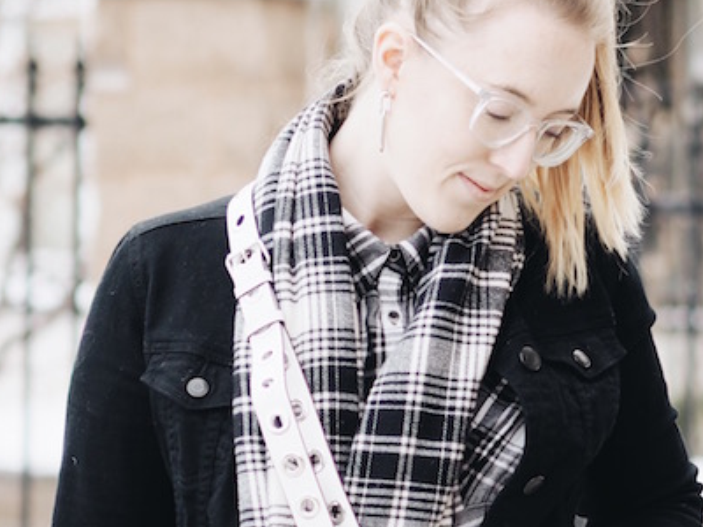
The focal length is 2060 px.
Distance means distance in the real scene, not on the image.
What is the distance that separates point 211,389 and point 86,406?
14 centimetres

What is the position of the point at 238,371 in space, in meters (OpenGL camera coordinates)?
(-0.11, -0.10, -1.94)

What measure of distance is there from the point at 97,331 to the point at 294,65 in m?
3.94

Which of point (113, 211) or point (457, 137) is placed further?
point (113, 211)

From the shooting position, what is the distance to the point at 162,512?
2032mm

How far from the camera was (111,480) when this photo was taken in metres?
1.99

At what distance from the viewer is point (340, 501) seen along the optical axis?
1862 millimetres

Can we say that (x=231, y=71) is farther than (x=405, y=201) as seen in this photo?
Yes

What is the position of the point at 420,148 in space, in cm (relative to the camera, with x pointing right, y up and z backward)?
(6, 11, -194)

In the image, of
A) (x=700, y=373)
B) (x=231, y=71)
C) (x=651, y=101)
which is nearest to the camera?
(x=231, y=71)

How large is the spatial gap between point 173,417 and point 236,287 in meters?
0.14

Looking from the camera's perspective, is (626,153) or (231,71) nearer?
(626,153)

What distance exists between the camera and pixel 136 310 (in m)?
2.01

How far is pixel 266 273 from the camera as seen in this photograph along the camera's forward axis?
1.96 m

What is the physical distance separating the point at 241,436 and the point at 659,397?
0.49m

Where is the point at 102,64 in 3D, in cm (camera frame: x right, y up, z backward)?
(-72, 58, -602)

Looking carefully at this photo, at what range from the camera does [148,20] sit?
5.83 metres

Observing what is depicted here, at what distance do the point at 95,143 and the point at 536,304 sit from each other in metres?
3.98

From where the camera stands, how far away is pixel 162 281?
2013 millimetres

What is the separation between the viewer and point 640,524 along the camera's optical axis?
2175 millimetres

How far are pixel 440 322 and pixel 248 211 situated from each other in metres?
0.23

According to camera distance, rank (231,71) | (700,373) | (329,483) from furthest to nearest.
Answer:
(700,373) > (231,71) > (329,483)

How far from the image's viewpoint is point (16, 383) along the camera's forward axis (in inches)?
468
